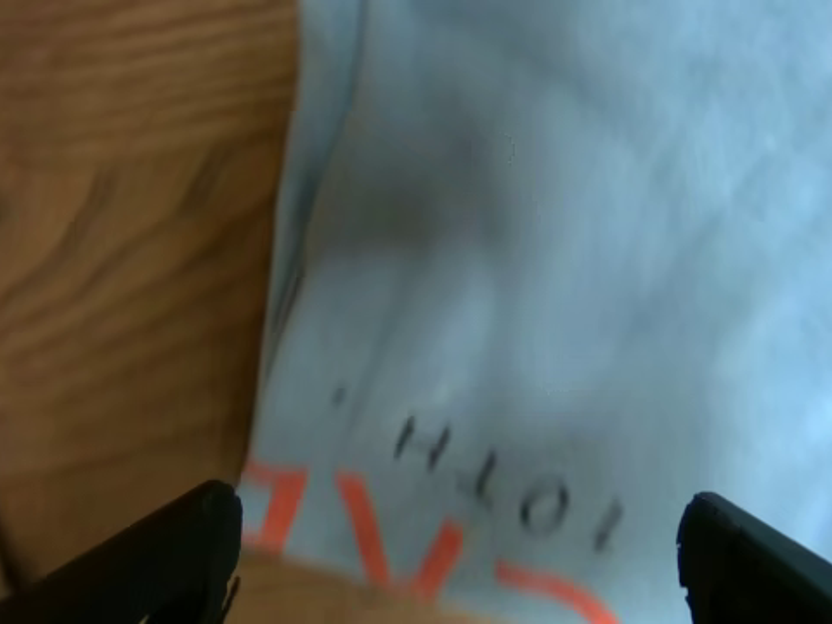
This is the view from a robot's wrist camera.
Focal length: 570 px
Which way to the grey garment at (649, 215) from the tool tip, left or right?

Right

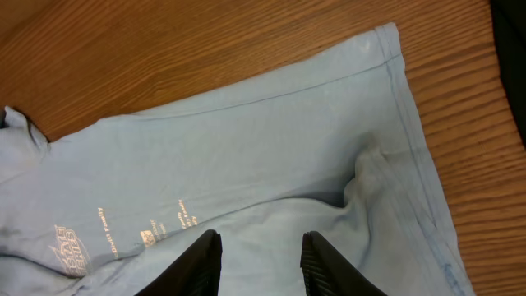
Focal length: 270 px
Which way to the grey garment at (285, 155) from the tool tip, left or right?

Right

